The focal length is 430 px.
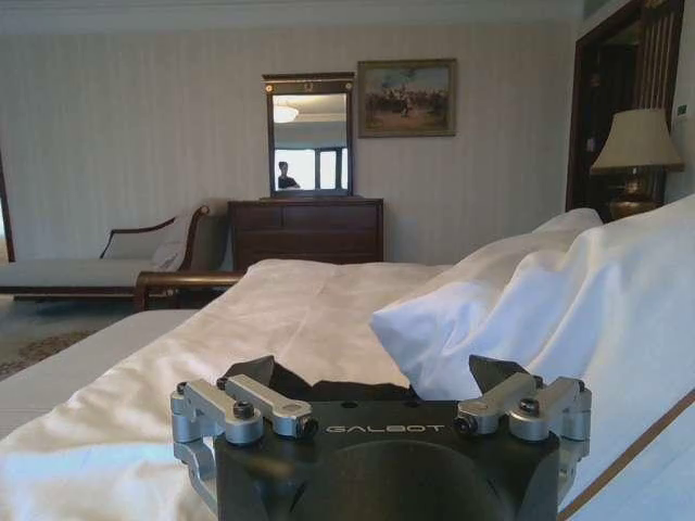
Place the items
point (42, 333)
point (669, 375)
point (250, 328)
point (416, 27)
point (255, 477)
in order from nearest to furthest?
1. point (255, 477)
2. point (669, 375)
3. point (250, 328)
4. point (42, 333)
5. point (416, 27)

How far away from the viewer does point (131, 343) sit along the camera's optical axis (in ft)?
4.429

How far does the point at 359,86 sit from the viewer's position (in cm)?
347.4

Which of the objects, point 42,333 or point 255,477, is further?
point 42,333

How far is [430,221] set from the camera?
3.632m

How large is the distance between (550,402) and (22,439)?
56.8cm

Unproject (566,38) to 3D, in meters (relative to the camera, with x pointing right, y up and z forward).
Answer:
(1.721, 1.813, 3.385)

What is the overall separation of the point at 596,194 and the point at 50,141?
14.768ft

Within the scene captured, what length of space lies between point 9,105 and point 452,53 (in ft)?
12.154

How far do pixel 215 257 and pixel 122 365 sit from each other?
2.799 metres

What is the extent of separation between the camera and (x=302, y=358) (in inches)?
27.37

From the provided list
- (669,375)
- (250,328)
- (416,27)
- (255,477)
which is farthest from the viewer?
(416,27)

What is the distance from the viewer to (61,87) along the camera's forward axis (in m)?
3.533

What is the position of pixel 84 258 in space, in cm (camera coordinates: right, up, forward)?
(-226.6, 6.1, 362.7)

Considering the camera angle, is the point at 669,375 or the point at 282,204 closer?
the point at 669,375

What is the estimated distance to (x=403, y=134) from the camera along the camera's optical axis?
3528mm

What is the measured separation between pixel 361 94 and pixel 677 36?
205.4 centimetres

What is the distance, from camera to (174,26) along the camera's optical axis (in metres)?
3.437

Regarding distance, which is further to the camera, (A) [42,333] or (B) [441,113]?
(B) [441,113]

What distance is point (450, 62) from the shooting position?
3434 millimetres

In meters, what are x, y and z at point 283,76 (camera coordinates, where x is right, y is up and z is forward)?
(-0.528, 1.518, 3.417)

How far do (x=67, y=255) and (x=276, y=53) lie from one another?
2.509 m

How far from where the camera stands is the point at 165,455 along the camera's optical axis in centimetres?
43.7
